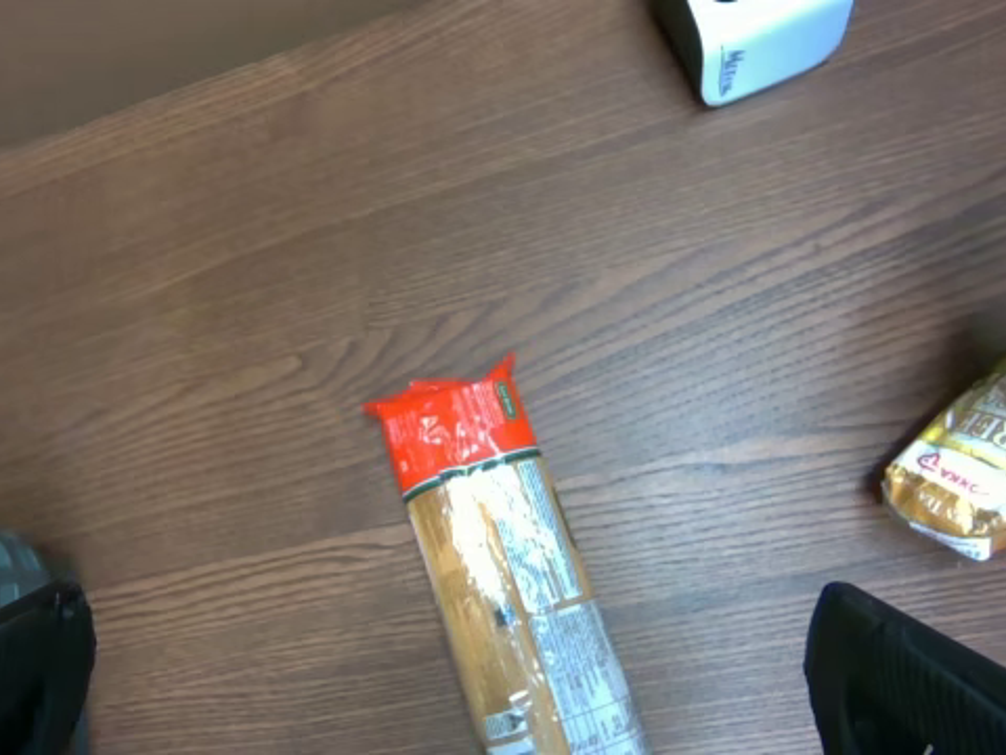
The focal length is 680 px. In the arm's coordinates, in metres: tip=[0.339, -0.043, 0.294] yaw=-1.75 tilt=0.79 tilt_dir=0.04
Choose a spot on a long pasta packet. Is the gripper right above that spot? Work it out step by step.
Long pasta packet: at (535, 659)
Where the gripper would land: (547, 604)
Error right in the picture ≈ -0.006 m
Error up in the picture ≈ -0.027 m
Picture right, in the arm's axes = (cos(yaw), sin(yaw)) = (cos(-1.75), sin(-1.75)) = (-0.178, -0.984)
Picture up, in the arm's axes = (-sin(yaw), cos(yaw)) = (0.984, -0.178)
Move = error right · picture right + error up · picture up = -0.006 · (-0.178, -0.984) + (-0.027) · (0.984, -0.178) = (-0.025, 0.011) m
New position = tip + move = (0.339, -0.043) + (-0.025, 0.011) = (0.314, -0.032) m
Distance to move = √((-0.025)² + 0.011²) = 0.027 m
Lined up (within 0.02 m)? 0.027 ≥ 0.02, so no
